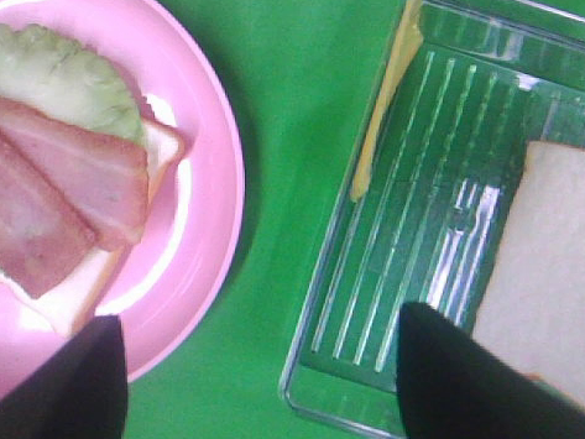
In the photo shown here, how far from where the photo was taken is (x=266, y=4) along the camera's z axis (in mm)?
313

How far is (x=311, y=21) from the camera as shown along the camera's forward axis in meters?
0.32

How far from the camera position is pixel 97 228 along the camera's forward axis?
280 mm

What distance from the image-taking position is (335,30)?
316 millimetres

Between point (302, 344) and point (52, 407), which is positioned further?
point (302, 344)

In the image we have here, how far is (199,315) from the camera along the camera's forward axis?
28.6 centimetres

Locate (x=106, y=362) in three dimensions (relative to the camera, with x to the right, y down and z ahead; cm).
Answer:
(-3.1, 2.4, 10.3)

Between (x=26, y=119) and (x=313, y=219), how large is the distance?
0.15 m

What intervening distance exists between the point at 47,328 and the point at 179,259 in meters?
0.07

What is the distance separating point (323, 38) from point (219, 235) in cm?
11.4

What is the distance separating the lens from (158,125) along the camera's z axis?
293mm

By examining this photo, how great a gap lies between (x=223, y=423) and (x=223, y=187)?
123mm

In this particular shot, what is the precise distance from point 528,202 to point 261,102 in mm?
139

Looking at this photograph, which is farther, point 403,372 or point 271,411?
point 271,411

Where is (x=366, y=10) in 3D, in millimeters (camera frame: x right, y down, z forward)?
(38, -107, 316)

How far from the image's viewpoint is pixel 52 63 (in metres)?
0.28

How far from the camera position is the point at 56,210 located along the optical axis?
0.28m

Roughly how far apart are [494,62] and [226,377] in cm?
21.1

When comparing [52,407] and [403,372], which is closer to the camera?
[52,407]

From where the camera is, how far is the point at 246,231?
0.32 metres

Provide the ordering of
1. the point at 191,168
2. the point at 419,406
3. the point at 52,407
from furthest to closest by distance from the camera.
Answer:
the point at 191,168
the point at 419,406
the point at 52,407

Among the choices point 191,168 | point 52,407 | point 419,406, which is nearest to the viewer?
point 52,407

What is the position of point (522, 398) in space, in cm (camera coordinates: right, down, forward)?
(3.0, 2.4, 8.6)
